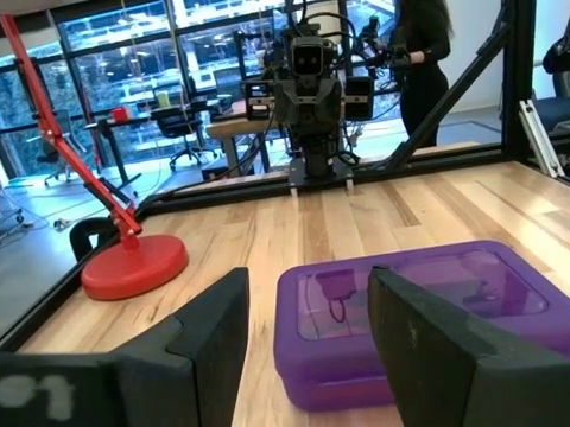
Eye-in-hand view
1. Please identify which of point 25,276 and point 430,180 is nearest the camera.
point 430,180
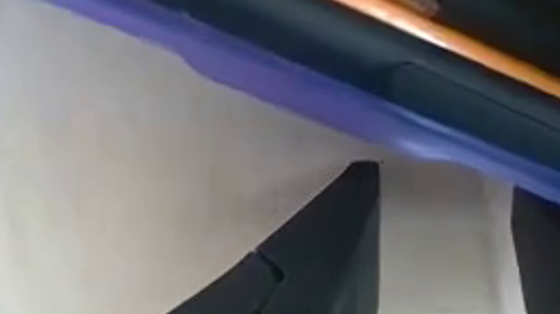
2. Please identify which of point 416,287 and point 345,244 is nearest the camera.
point 345,244
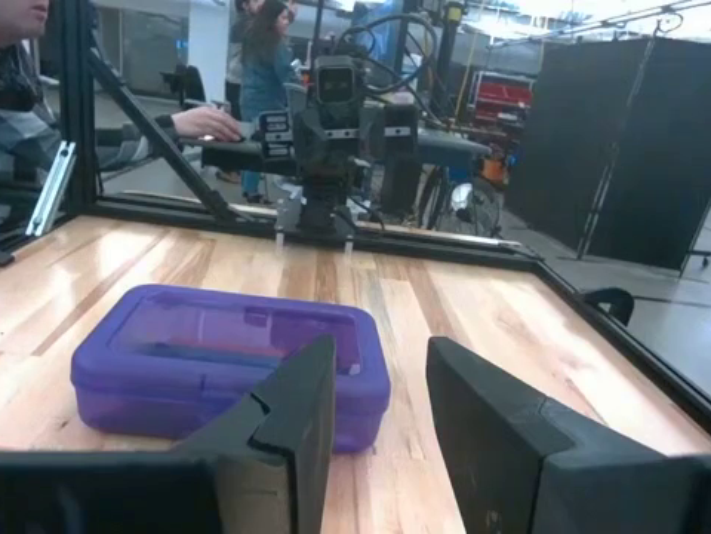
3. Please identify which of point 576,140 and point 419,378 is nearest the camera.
point 419,378
